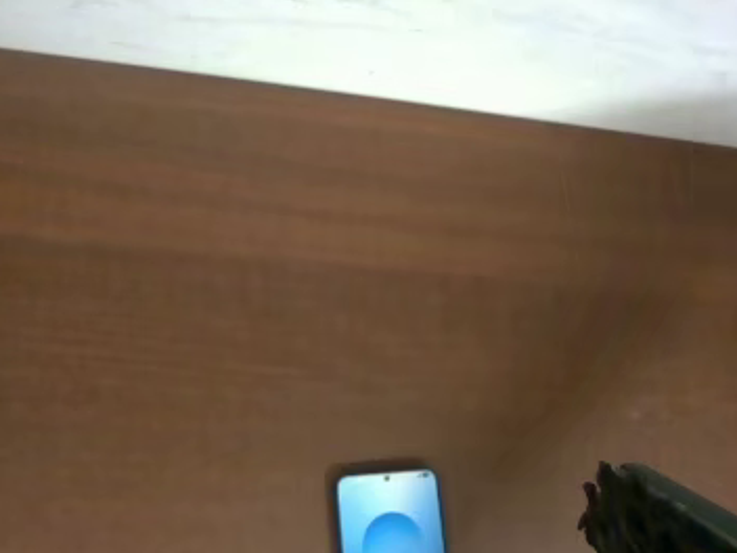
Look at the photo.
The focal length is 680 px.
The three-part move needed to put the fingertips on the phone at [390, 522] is 68 mm to the right, 301 mm down and 268 mm forward.
